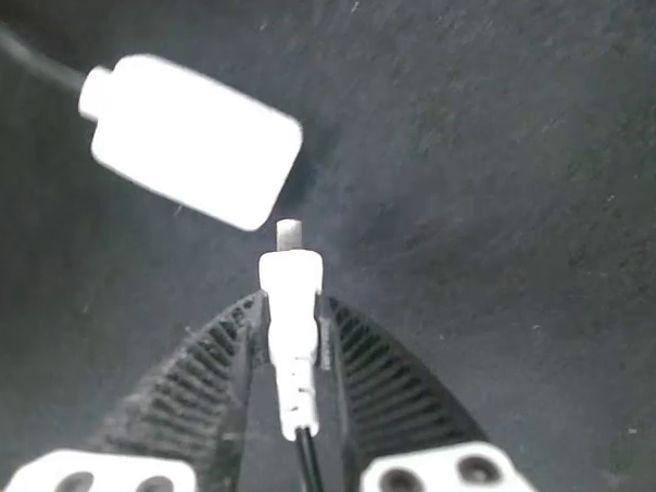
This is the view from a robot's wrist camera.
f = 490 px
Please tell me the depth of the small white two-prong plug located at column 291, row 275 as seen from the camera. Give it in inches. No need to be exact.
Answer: 5
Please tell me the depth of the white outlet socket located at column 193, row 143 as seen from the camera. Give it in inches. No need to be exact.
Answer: 5
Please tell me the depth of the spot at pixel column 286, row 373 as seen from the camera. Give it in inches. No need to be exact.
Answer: 5
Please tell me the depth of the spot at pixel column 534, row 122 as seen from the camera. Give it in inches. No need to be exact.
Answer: 6
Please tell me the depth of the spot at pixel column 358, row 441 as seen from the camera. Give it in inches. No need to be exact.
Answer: 3
